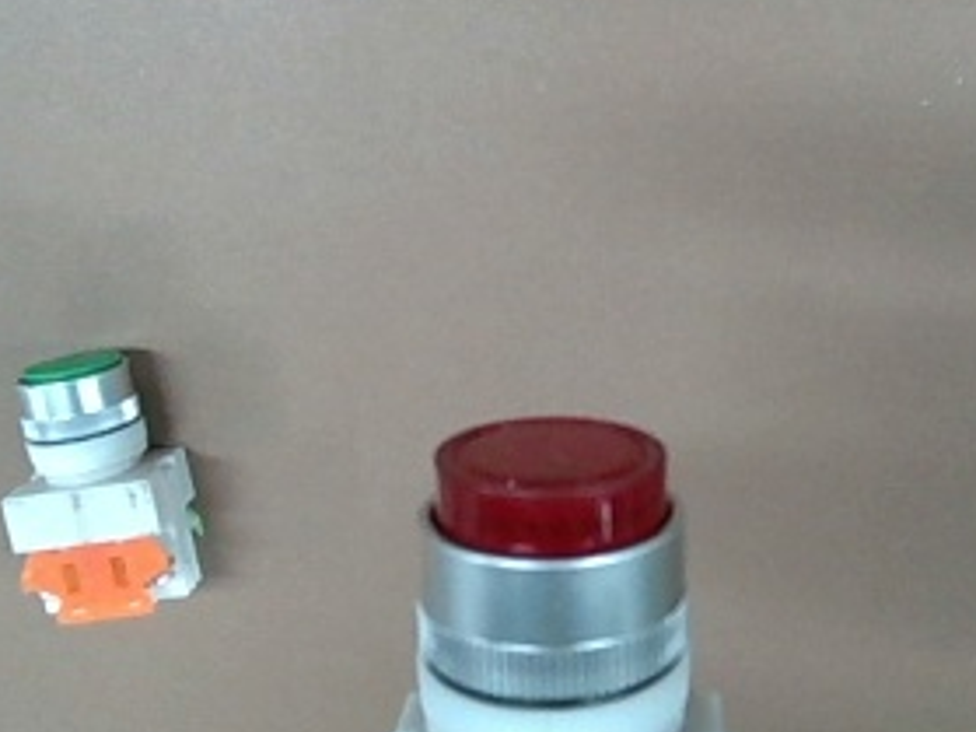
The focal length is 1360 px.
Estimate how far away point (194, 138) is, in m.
0.33
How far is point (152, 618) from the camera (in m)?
0.36
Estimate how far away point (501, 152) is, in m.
0.34
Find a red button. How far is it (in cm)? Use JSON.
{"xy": [550, 488], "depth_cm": 12.8}
